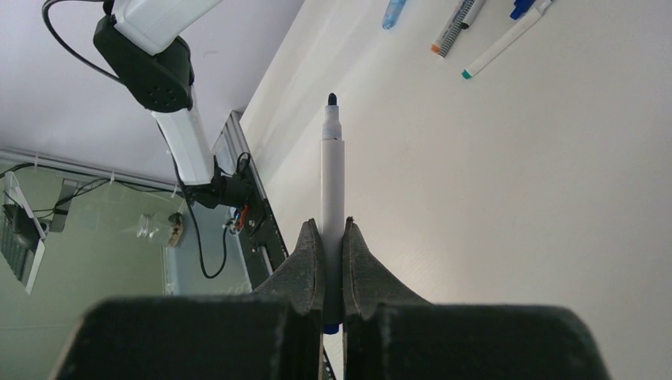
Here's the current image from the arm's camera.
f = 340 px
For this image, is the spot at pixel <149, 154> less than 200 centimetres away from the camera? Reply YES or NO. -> YES
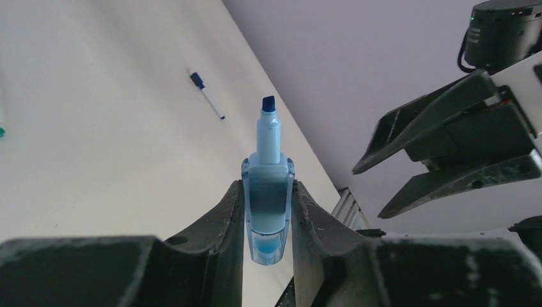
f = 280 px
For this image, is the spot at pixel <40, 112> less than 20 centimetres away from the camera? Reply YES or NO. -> NO
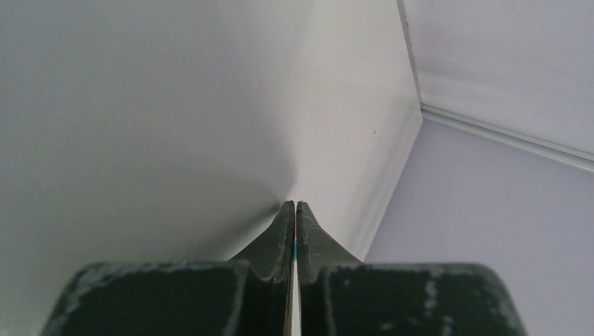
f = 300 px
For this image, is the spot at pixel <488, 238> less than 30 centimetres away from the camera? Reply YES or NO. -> NO
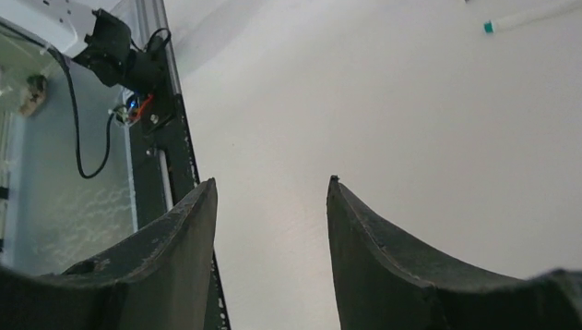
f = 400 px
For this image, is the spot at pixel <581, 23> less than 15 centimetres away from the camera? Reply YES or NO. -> NO
